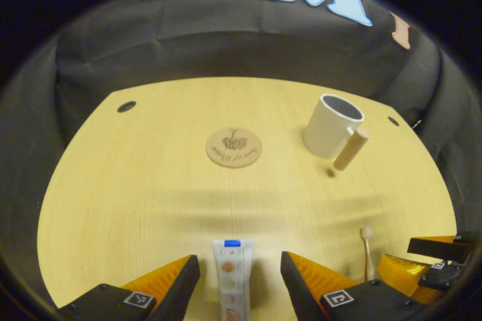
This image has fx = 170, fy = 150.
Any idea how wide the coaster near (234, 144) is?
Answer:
About 9 centimeters.
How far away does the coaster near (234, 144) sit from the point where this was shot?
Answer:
About 27 centimeters.
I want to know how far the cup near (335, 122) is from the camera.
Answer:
About 21 centimeters.
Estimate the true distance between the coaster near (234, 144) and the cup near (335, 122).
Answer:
About 16 centimeters.
